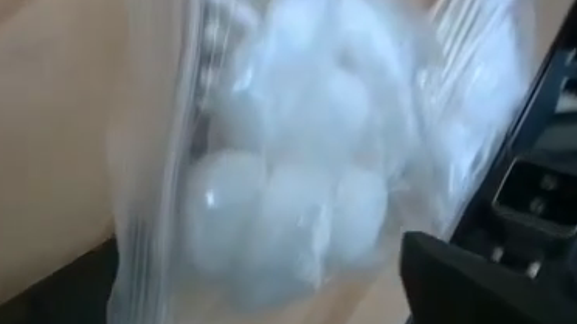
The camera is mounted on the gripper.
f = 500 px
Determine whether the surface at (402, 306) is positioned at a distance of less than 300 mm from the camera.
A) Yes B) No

A

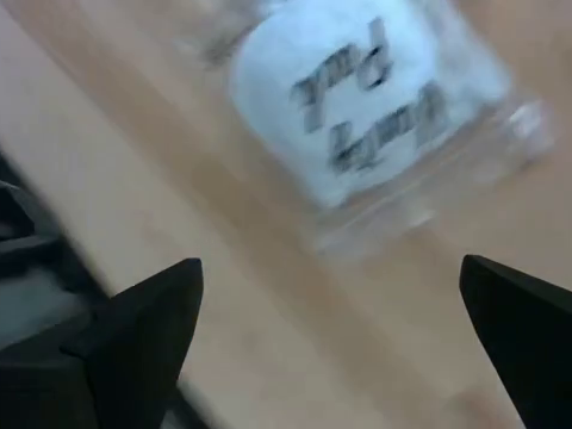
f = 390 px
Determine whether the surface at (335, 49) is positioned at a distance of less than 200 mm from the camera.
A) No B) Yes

B

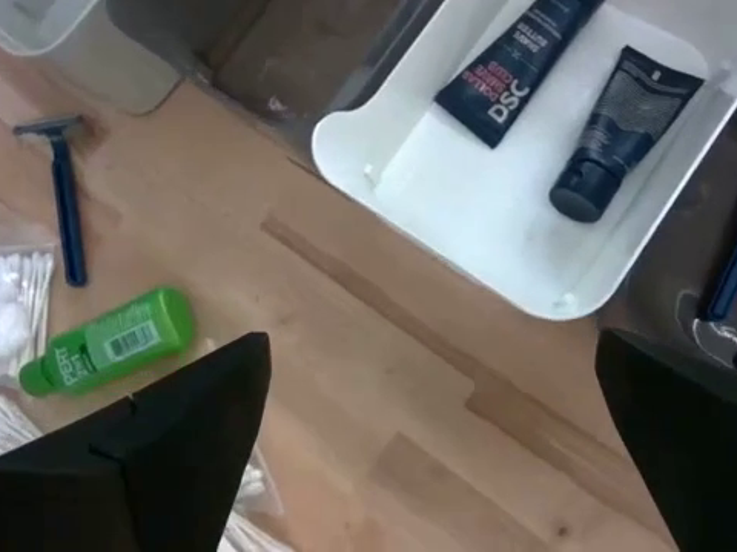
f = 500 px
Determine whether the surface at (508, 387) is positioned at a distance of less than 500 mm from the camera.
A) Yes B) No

A

